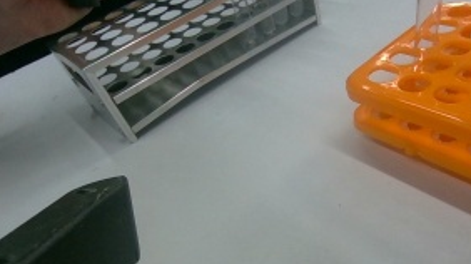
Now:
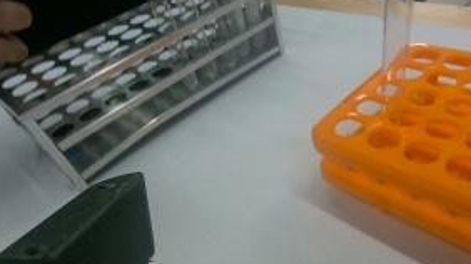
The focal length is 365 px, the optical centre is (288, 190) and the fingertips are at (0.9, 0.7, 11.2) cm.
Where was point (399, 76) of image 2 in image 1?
[432, 32]
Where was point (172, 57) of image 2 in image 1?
[216, 23]
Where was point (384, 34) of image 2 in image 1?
out of view
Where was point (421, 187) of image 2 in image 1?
[450, 126]
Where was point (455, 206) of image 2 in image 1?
out of view
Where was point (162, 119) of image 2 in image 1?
[204, 81]
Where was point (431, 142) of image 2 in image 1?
[462, 85]
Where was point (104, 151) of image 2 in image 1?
[150, 110]
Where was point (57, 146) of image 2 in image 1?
[113, 99]
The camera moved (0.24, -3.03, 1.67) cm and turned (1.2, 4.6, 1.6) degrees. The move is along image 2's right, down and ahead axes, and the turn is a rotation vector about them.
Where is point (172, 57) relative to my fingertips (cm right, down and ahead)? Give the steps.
Match in image 1: (216, 23)
Lens distortion: small
Corrected for the turn = (216, 23) rotated by (-1.2, -4.6, -1.6) degrees = (181, 31)
Shift in y = 31 - 57 = -26 px
Pixels from centre = 31 - 190 = -159 px
Depth = (focal length * move down - pixels from centre * move ahead) / shift = (365 * (-3.03) - (-159) * 1.67) / (-26) = (-1105.95 - (-265.53)) / (-26) = -840.42 / (-26) = 32.3 cm
Right of the camera = (x - centre x) * depth / focal length = (172 - 288) * 32.3 / 365 = -10.3 cm
Down from the camera = (y - centre y) * depth / focal length = (57 - 190) * 32.3 / 365 = -11.8 cm
From the fingertips = (right, down, depth) - fingertips = (-10.3, -11.8, 32.3) - (0.9, 0.7, 11.2) = (-11.2, -12.5, 21.1) cm
Between the fingers? no
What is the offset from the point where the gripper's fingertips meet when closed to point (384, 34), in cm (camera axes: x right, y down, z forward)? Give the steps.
Match in image 1: out of view, so can't triangulate
Depth by eye: about 19.6 cm
Right of the camera = (x - centre x) * depth / focal length = (384 - 288) * 19.6 / 365 = 5.2 cm
Down from the camera = (y - centre y) * depth / focal length = (34 - 190) * 19.6 / 365 = -8.4 cm
From the fingertips = (right, down, depth) - fingertips = (5.2, -8.4, 19.6) - (0.9, 0.7, 11.2) = (4.3, -9.1, 8.4) cm
Between the fingers? no
